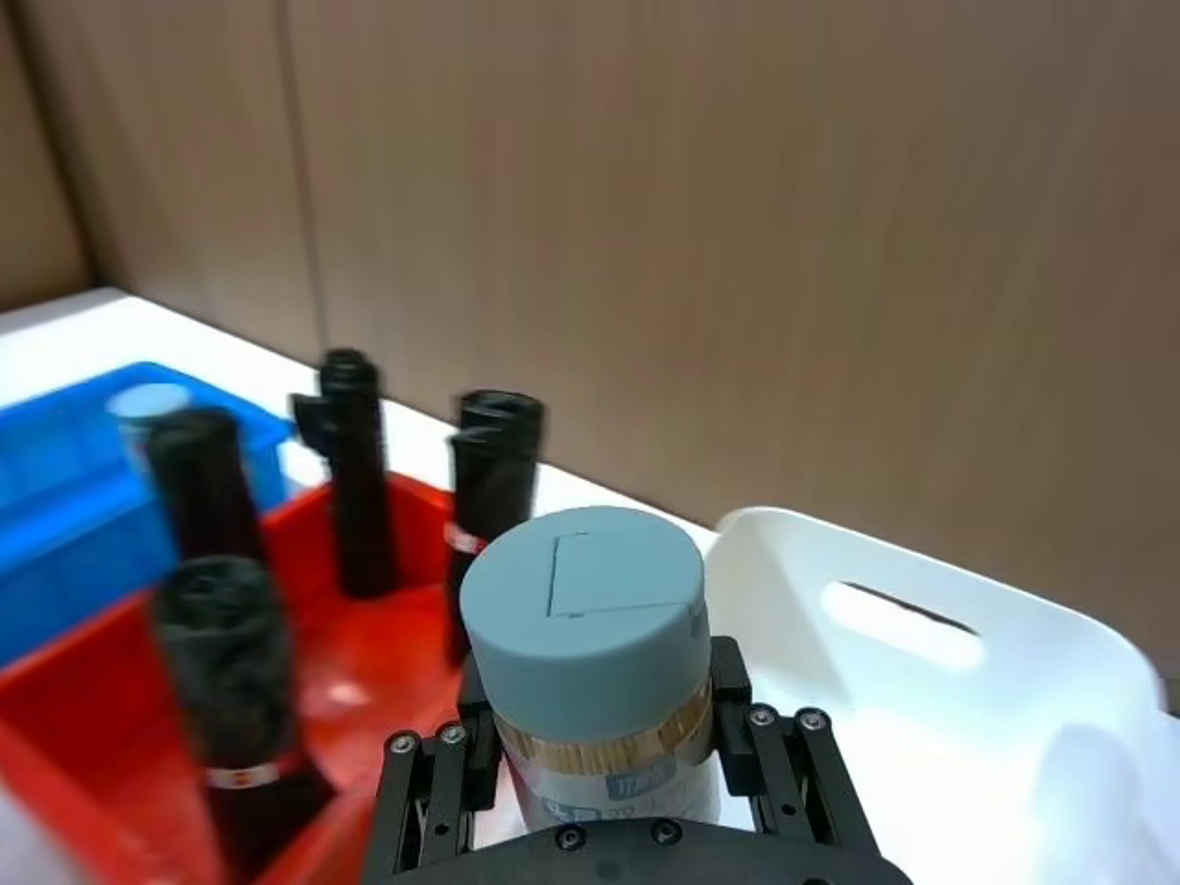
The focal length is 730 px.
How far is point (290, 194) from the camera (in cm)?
64.3
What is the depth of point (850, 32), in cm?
36.6
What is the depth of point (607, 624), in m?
0.117
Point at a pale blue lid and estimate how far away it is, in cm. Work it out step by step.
Position in the image: (583, 600)
Endpoints: (471, 636), (704, 612)
Size in the image = sqrt((704 - 471)^2 + (636 - 612)^2) = 234 px
Real size: about 3.9 cm
Depth = focal length * real size / size in the image = 730 * 3.9 / 234 = 12.2 cm
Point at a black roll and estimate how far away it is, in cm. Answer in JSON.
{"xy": [224, 635], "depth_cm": 22.8}
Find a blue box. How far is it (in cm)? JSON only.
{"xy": [83, 530], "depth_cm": 40.3}
